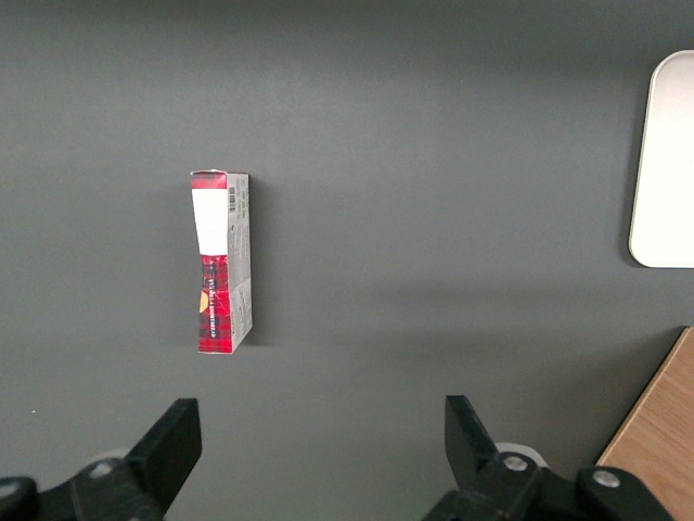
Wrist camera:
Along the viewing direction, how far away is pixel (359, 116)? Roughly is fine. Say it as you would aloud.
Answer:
twenty inches
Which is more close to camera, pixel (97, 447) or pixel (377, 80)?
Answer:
pixel (377, 80)
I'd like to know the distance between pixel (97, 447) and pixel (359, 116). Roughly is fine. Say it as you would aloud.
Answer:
twenty-four inches
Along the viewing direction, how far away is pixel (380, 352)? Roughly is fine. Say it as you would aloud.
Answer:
twenty-three inches
